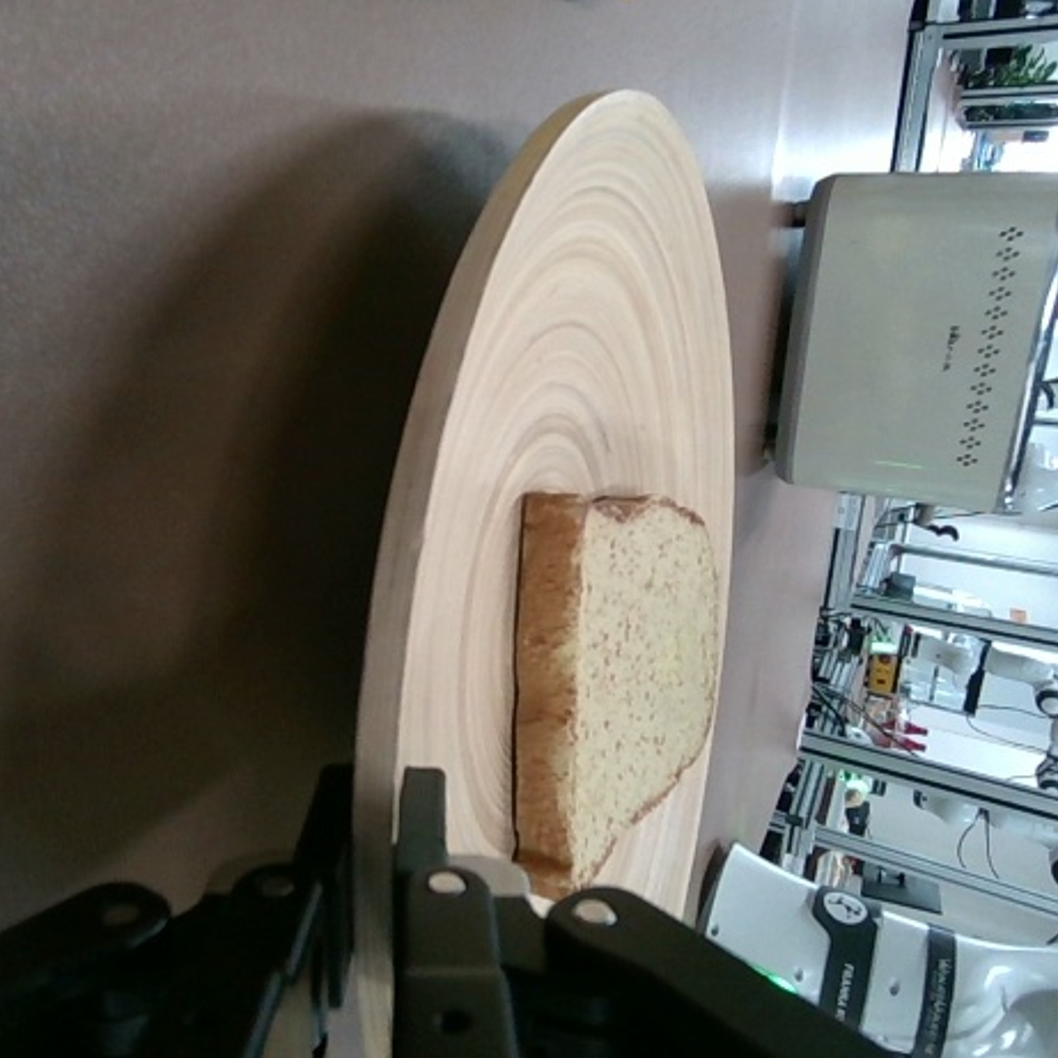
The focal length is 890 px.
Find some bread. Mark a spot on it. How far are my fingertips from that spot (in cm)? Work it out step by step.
Where the fingertips would meet: pixel (380, 853), depth ≈ 16.4 cm
Bread: pixel (623, 671), depth ≈ 27.2 cm
Ahead = object depth - fingertip depth = 27.2 - 16.4 = 10.8 cm
Right of the fingertips ≈ 6.7 cm
Down from the fingertips ≈ -1.5 cm
Distance = √(ahead² + right² + down²) = √(10.8² + 6.7² + (-1.5)²) = 12.8 cm
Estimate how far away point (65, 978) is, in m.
0.100
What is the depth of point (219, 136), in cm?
16.5
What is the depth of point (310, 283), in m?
0.191
